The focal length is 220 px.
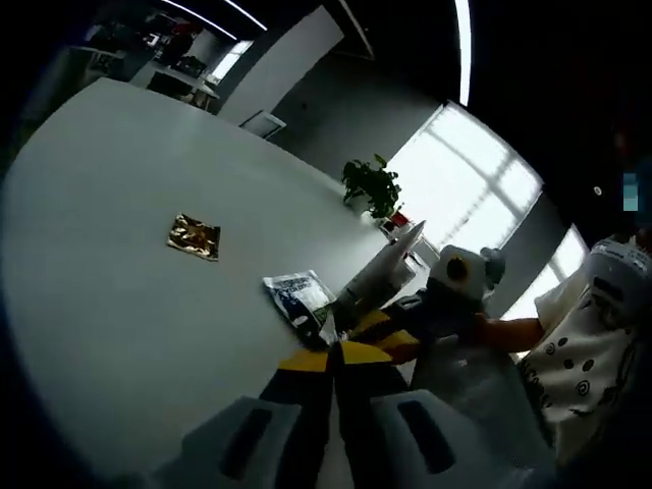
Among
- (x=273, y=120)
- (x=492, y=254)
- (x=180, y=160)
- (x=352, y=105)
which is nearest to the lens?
(x=492, y=254)

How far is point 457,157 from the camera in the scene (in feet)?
7.13

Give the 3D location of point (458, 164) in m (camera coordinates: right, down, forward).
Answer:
(1.587, -0.977, 2.174)

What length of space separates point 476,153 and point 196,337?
2986 mm

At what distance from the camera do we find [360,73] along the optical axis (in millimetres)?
2572

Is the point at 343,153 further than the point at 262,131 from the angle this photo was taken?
Yes

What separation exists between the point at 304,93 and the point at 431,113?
80.26 inches

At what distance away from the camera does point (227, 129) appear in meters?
0.70

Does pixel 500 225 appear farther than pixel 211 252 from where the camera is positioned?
Yes

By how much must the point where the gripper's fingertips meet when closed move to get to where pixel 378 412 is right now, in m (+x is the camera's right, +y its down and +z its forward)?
(0.017, -0.002, -0.077)

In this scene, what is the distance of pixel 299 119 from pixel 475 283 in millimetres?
3456

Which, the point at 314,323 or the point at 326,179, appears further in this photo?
the point at 326,179

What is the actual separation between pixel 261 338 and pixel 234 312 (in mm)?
36

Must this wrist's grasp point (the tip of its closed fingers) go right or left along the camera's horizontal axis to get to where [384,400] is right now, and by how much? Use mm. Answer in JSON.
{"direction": "right", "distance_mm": 20}

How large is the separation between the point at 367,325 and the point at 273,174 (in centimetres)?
58.6

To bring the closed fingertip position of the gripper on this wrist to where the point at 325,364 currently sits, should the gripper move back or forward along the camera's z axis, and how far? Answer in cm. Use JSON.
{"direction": "back", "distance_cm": 4.1}

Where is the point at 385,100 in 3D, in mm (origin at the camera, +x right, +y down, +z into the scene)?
(781, -2019, 2465)

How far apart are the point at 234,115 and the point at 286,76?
2.843 feet

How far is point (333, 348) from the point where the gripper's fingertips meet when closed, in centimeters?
2.1

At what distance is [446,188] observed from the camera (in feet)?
7.42

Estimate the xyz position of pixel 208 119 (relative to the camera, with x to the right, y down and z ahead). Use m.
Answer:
(-0.475, -0.484, 0.636)

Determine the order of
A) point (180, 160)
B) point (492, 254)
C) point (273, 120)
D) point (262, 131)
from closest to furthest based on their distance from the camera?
1. point (492, 254)
2. point (180, 160)
3. point (273, 120)
4. point (262, 131)

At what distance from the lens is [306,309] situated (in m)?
0.26

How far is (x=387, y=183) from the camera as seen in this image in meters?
1.09

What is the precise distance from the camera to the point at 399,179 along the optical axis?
2.50 m

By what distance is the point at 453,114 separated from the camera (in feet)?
7.02

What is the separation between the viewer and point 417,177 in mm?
2413
